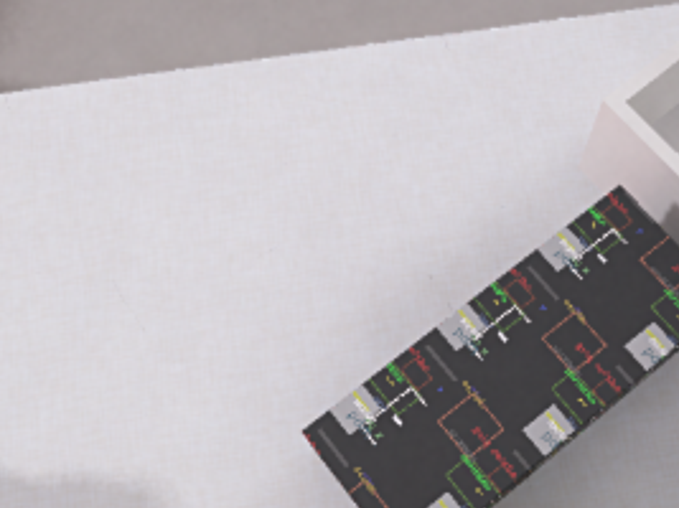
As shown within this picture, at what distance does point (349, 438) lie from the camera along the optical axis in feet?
1.336

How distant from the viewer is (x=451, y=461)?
1.312ft

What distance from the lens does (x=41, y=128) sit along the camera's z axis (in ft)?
1.828

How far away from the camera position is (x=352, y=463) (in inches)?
15.88
